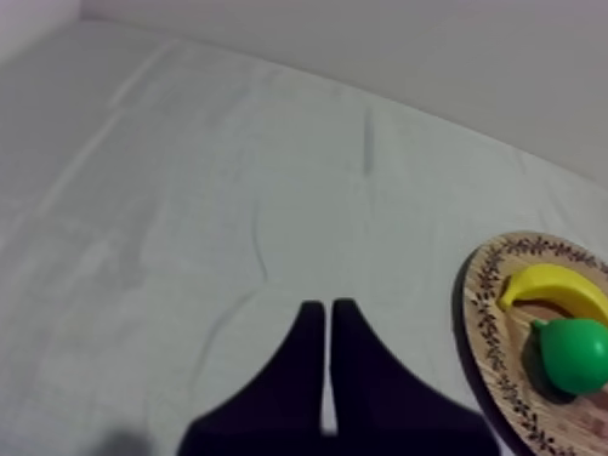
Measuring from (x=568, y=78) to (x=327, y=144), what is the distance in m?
0.38

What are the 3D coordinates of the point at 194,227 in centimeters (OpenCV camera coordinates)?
(-9.3, -0.1, 39.2)

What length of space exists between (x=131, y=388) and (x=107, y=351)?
1.31 inches

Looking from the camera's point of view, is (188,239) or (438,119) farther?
(438,119)

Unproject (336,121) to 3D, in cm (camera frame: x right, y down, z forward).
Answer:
(4.0, -13.1, 57.0)

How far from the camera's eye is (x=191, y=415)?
278mm

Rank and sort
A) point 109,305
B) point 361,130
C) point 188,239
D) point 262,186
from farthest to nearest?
point 361,130 → point 262,186 → point 188,239 → point 109,305

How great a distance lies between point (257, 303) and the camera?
0.35 meters

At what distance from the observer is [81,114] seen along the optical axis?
46.7 cm

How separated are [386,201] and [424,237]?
2.18 inches

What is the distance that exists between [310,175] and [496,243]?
0.20 meters

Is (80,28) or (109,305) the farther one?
(80,28)

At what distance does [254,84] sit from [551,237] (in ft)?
1.37

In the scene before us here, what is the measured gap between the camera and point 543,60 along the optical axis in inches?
22.61

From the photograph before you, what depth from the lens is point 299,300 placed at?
358 mm

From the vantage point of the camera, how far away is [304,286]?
37.4 cm

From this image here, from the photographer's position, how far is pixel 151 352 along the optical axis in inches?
11.93

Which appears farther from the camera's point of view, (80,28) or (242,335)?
(80,28)

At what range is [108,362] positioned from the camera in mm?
289

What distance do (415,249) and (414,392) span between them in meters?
0.37

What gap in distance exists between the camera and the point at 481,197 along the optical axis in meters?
0.54

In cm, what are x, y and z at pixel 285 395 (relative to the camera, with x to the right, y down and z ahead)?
(-0.3, 2.9, 7.8)

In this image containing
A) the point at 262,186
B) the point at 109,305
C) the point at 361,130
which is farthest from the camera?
the point at 361,130
